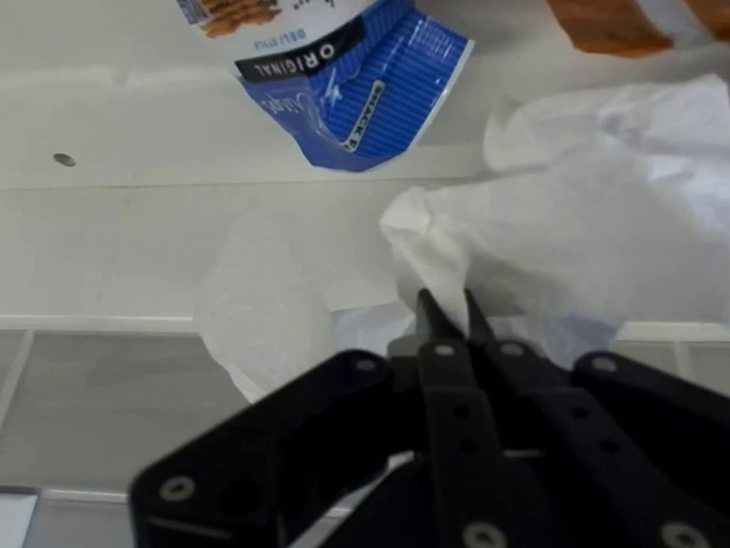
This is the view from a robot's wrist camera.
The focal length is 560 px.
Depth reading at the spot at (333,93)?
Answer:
approx. 0.218m
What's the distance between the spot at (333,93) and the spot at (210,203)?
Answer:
approx. 0.193m
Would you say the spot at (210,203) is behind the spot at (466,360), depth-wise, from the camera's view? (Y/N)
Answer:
Y
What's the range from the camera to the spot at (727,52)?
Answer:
approx. 0.273m
